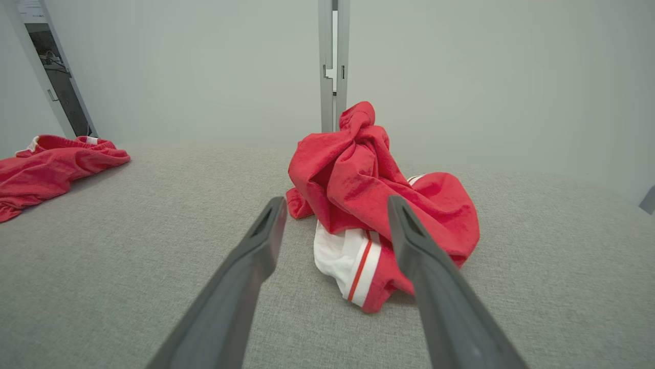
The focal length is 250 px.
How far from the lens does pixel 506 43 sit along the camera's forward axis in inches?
23.86

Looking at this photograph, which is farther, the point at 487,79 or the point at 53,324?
the point at 487,79

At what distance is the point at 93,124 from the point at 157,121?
1.106 ft

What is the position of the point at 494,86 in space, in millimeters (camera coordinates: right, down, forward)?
(446, -258, 656)

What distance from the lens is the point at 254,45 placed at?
73.7cm

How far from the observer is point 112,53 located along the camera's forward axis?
0.84 metres

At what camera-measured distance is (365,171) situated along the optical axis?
0.24 m

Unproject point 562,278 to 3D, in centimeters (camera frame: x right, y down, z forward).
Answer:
(22.9, 9.1, 23.6)

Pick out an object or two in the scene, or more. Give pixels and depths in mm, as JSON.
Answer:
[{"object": "garment", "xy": [358, 173], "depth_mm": 224}]

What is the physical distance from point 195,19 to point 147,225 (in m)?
0.71

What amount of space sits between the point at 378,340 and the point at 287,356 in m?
0.07

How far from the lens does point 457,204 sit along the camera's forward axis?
0.862 ft

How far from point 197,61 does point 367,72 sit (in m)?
0.54

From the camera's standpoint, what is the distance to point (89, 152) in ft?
1.26

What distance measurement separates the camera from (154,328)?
0.674 ft

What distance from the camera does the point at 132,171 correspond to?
1.406 ft

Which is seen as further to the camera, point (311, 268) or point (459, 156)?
point (459, 156)

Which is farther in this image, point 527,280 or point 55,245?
point 55,245
